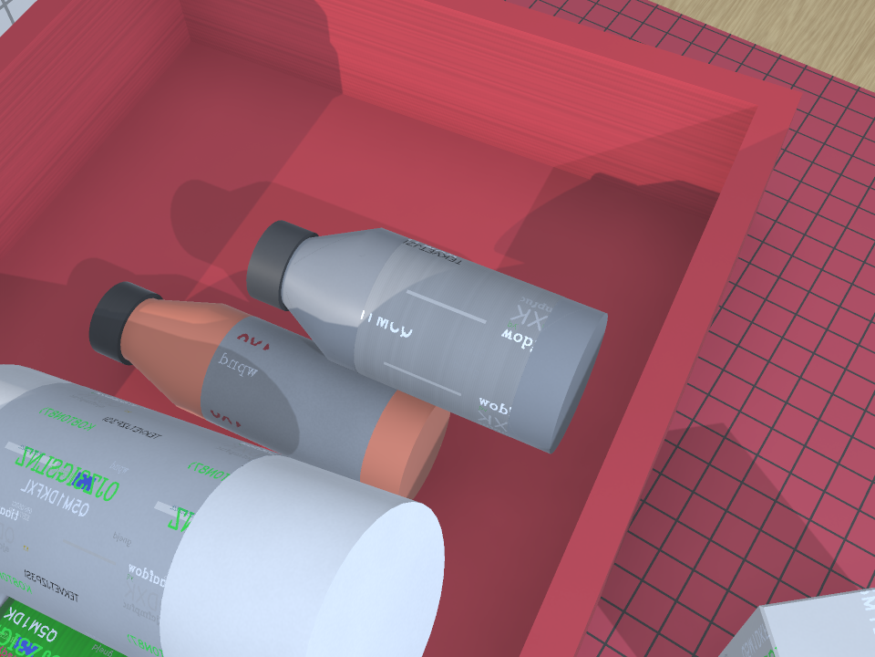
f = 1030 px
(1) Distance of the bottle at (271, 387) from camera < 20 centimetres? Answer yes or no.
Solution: No.
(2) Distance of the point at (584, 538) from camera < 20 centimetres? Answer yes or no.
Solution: No.
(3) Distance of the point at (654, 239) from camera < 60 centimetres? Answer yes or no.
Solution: Yes.
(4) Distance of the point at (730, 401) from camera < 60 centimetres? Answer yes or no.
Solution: Yes.
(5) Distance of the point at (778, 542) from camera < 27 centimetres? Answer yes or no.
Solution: No.
